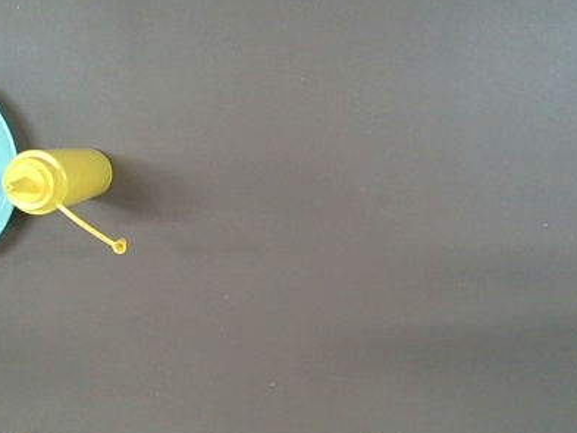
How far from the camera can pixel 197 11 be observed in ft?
1.734

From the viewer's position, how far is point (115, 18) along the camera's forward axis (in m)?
0.525

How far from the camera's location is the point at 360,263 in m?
0.571

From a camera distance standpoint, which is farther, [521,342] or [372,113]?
[521,342]

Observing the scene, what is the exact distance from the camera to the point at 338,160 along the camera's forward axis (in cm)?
55.5

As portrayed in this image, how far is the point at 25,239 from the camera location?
0.549 m

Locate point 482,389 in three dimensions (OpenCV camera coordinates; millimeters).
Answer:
(201, 181, 598)

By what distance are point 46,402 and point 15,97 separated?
315 mm

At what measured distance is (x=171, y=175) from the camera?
54.7 cm

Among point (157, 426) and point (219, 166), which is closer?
point (219, 166)

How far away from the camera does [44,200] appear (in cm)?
40.5

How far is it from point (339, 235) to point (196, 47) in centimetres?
22.5

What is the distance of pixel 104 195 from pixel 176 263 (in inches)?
3.81

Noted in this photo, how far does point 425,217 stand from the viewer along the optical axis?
56.8 centimetres

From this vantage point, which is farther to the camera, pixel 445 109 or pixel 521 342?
pixel 521 342

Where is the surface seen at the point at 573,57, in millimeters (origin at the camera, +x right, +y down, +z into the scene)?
(264, -147, 555)

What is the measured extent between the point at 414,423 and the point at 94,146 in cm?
43.4

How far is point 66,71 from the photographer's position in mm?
529

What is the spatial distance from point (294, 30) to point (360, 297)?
26.5 cm

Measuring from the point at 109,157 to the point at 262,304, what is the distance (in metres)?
0.209

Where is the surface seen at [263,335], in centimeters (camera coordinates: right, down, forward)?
(-2.6, 12.2, 57.6)
